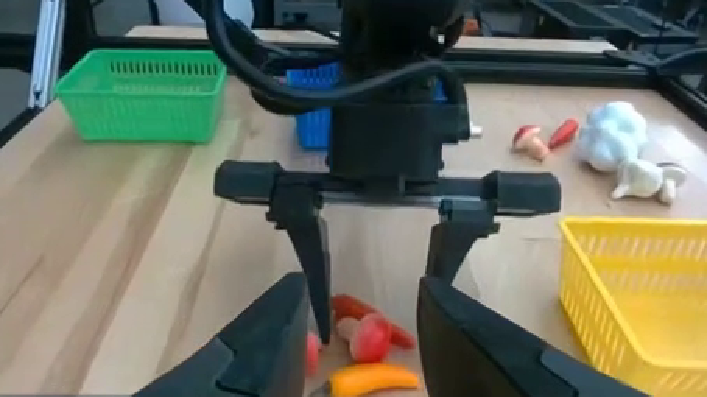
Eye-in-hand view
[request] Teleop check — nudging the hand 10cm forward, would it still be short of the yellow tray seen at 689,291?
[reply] yes
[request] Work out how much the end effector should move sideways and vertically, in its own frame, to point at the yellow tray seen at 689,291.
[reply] 23.2cm right / 11.1cm down
